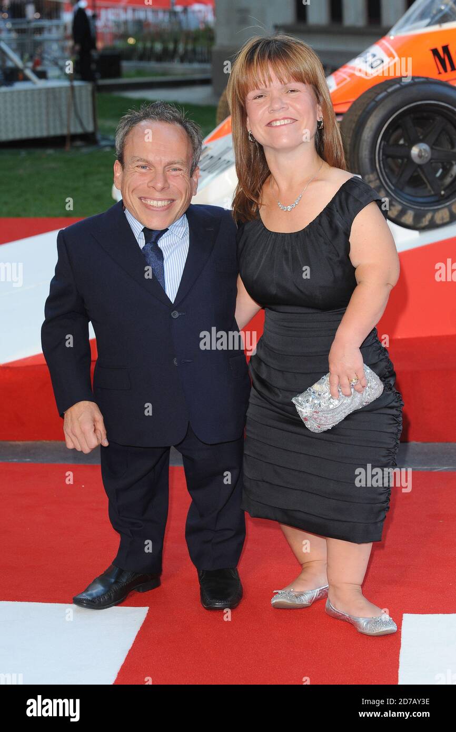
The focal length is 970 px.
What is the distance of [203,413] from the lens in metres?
2.52

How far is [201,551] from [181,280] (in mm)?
782

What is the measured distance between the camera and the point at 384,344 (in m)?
3.95

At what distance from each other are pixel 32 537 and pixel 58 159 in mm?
8193

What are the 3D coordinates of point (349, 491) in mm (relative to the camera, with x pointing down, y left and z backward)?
(313, -303, -2422)

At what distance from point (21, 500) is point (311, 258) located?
5.49 feet

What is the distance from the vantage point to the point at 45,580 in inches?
113

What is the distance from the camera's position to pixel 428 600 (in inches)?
105

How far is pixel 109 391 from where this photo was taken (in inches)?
100

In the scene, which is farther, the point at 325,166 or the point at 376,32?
the point at 376,32

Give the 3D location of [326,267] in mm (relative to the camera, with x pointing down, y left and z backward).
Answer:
(-237, -235, -2326)

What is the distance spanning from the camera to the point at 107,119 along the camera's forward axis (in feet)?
46.0

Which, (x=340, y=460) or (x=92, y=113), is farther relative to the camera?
(x=92, y=113)

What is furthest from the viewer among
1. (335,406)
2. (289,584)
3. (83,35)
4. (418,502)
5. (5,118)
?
(83,35)

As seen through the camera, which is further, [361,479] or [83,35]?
[83,35]

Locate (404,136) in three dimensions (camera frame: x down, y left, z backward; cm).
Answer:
(-101, -78, -427)

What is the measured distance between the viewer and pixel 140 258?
8.11ft

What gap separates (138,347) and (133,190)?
1.30 ft

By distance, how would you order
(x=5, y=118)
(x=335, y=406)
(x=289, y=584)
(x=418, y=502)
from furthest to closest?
(x=5, y=118), (x=418, y=502), (x=289, y=584), (x=335, y=406)

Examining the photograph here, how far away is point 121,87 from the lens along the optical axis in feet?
63.1

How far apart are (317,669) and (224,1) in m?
16.8

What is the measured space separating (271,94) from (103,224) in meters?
0.54

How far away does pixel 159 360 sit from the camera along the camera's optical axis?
2494mm
